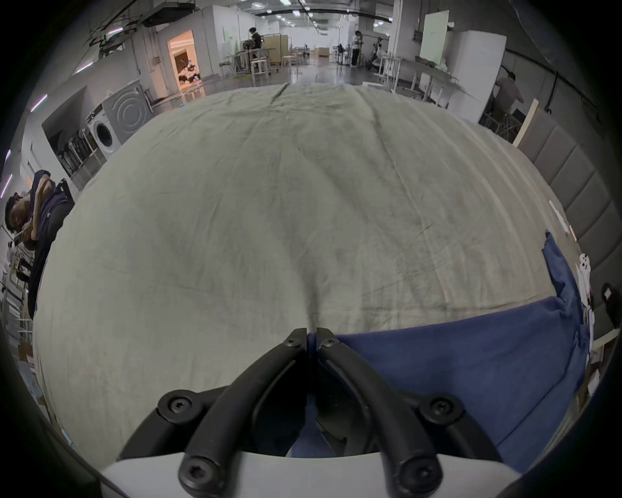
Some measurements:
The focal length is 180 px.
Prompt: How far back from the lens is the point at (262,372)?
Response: 6.3 cm

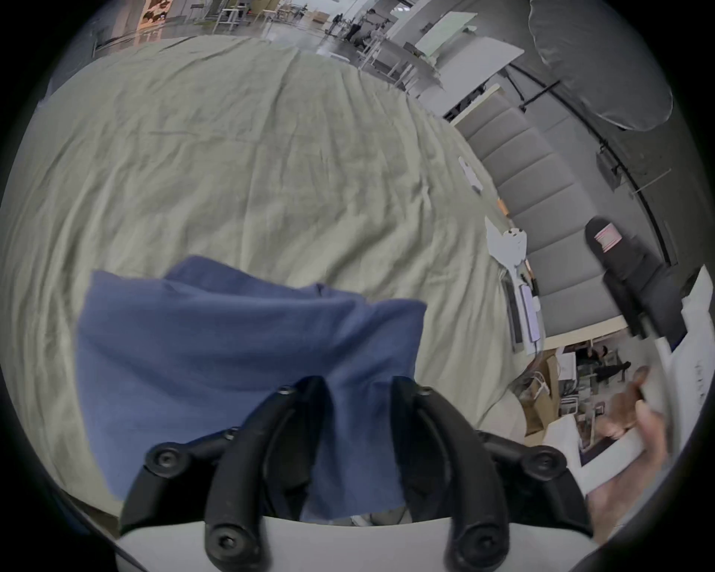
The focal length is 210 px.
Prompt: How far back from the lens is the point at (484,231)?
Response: 44.5 cm

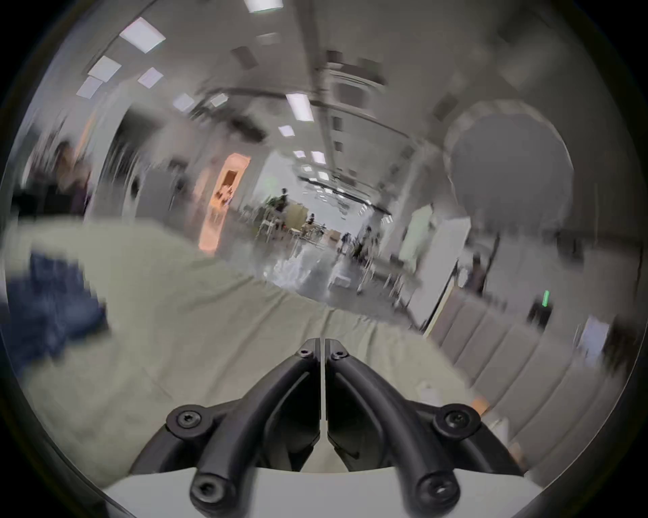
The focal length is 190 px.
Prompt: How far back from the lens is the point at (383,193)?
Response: 607.6 cm

